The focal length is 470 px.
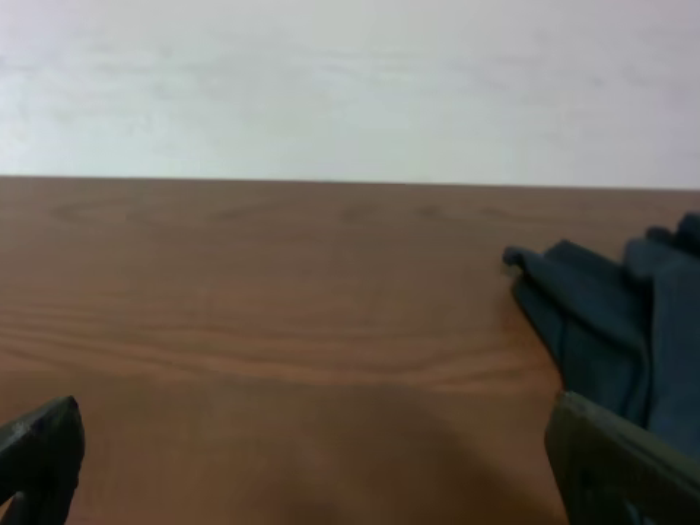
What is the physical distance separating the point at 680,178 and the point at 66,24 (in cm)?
76.2

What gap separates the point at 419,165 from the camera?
1.977 ft

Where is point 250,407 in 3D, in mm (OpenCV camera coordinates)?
(-65, 94, 303)

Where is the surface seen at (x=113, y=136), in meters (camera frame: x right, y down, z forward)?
(-0.303, -0.161, 0.578)

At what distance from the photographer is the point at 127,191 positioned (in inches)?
22.41

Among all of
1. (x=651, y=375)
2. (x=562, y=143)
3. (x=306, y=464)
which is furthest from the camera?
(x=562, y=143)

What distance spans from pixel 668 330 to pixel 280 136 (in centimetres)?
43.7

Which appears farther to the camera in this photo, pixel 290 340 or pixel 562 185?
pixel 562 185

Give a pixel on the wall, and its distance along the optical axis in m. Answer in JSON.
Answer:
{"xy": [286, 73], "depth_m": 0.542}

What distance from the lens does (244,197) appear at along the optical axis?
568 millimetres

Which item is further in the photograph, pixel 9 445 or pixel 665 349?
pixel 665 349

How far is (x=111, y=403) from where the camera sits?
29.8 cm

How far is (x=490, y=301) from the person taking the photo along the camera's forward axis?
414 millimetres

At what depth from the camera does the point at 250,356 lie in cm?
34.2

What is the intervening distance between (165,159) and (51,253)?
0.203 m

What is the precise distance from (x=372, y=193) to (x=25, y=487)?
53.6cm

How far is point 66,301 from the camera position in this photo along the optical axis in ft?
1.257

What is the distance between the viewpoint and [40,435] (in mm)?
77
